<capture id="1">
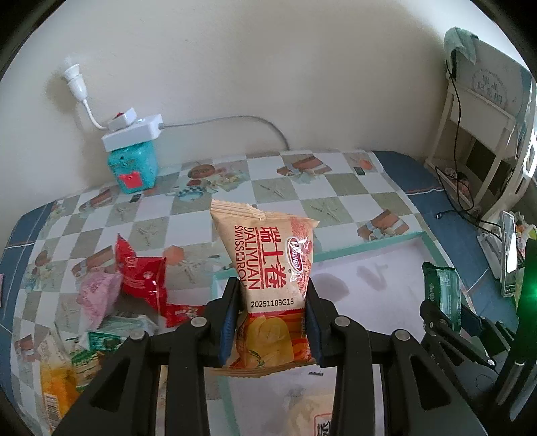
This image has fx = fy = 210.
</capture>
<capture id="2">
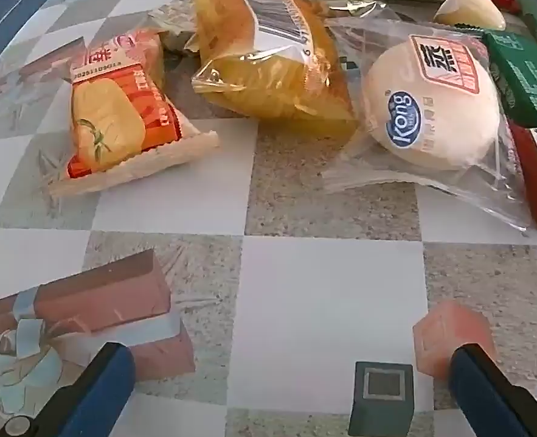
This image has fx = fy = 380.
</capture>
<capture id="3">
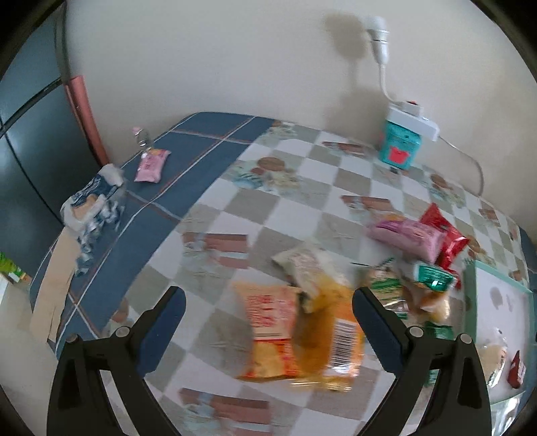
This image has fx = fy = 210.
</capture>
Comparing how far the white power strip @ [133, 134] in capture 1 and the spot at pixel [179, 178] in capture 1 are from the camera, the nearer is the white power strip @ [133, 134] in capture 1.
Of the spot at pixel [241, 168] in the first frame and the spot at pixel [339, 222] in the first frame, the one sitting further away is the spot at pixel [241, 168] in the first frame.
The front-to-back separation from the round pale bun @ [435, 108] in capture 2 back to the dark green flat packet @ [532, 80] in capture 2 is 2.5 cm.
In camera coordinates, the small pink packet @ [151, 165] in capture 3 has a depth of 33.3 cm.
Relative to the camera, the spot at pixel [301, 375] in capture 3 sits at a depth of 14.9 cm.
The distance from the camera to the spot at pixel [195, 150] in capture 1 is 37.4 cm.
